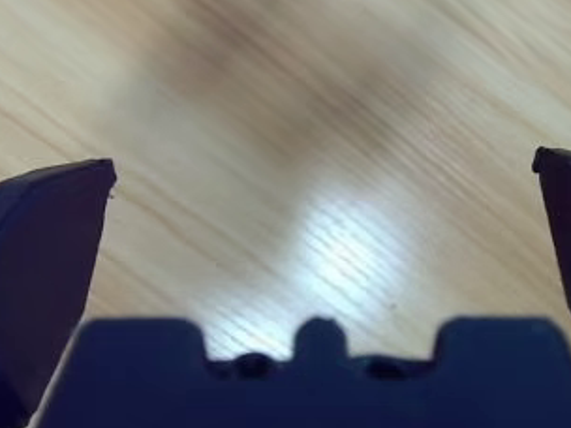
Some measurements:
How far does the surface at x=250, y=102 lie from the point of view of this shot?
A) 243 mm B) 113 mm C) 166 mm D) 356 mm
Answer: A
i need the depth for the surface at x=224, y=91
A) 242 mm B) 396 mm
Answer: A
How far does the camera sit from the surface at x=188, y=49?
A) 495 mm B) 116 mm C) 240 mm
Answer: C
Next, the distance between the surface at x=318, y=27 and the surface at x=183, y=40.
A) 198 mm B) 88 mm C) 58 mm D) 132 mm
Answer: C
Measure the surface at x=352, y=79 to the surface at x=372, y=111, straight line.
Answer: 17 mm.
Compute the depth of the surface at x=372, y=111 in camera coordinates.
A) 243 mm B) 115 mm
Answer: A
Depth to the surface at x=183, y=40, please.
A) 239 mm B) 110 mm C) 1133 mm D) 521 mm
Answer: A
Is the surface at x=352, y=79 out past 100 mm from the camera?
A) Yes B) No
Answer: A
